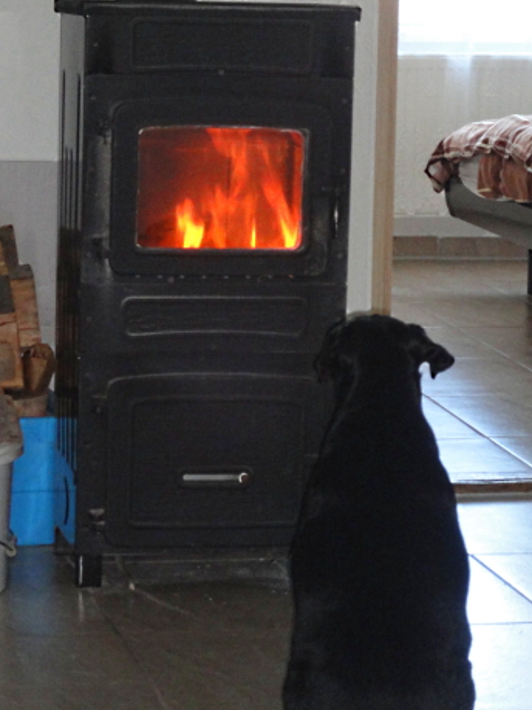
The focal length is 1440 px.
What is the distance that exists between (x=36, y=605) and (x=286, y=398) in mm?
660

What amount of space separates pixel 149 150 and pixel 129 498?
0.70 meters

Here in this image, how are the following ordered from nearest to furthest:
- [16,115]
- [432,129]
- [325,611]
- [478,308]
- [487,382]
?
1. [325,611]
2. [16,115]
3. [487,382]
4. [478,308]
5. [432,129]

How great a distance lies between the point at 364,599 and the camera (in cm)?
203

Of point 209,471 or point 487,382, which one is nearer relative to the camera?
point 209,471

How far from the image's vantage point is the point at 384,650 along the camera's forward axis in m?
1.98

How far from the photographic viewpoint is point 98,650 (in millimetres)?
2651

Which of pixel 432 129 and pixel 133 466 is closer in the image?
pixel 133 466

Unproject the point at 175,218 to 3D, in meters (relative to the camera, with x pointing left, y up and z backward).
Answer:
(0.18, 0.27, -2.87)

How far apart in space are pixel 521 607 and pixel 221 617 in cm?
62

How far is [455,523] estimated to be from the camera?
214 centimetres

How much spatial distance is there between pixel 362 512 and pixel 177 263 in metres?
0.91

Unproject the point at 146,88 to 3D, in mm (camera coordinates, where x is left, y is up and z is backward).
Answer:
(233, 517, -2802)

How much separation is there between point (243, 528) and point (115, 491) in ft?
0.91

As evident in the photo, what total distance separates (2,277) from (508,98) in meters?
5.67

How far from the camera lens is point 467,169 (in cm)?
696

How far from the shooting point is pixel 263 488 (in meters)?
2.98

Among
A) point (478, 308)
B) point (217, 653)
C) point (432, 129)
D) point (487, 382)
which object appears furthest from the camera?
point (432, 129)

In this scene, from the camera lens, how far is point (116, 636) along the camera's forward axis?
2.73m

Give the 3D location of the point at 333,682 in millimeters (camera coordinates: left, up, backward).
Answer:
(-93, -452, -1977)

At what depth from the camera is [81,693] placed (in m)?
2.45

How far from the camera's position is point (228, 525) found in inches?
117

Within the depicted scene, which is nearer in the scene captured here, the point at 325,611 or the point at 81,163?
the point at 325,611
